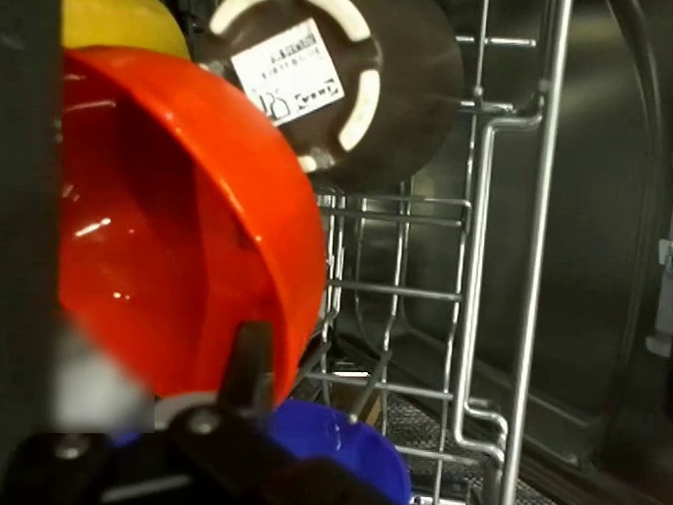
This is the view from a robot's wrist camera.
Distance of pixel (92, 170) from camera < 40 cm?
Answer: Yes.
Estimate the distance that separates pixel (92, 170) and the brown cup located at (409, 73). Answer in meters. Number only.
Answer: 0.118
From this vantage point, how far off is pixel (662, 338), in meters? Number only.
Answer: 0.411
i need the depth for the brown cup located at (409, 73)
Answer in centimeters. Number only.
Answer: 25.3
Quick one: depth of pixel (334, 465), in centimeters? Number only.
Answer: 9.5
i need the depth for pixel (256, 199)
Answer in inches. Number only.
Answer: 7.6
